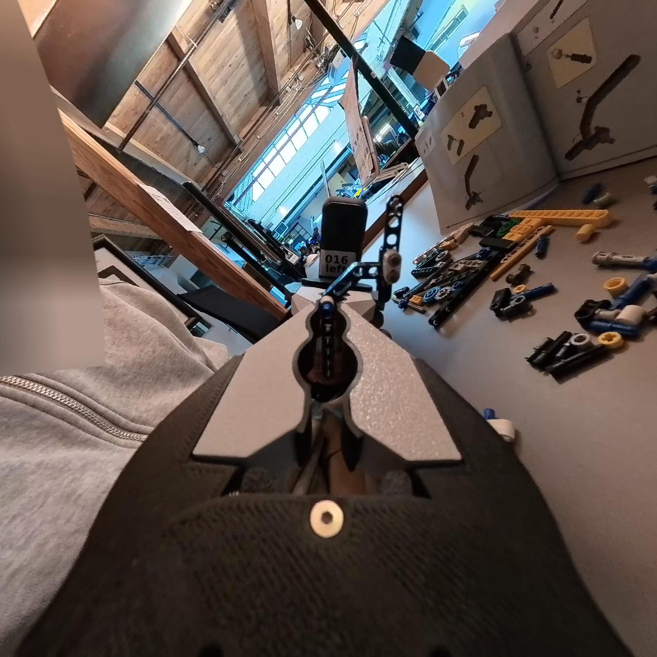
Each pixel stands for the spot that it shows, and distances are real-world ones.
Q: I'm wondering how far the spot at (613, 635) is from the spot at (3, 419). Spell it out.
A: Twenty-six centimetres
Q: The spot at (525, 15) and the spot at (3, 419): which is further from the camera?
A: The spot at (525, 15)
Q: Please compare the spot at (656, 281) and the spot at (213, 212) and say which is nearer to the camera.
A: The spot at (656, 281)
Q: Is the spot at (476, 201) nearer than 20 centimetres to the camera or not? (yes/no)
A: No
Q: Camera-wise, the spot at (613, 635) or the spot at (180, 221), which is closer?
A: The spot at (613, 635)
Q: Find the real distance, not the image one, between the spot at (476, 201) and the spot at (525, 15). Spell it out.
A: Fourteen centimetres
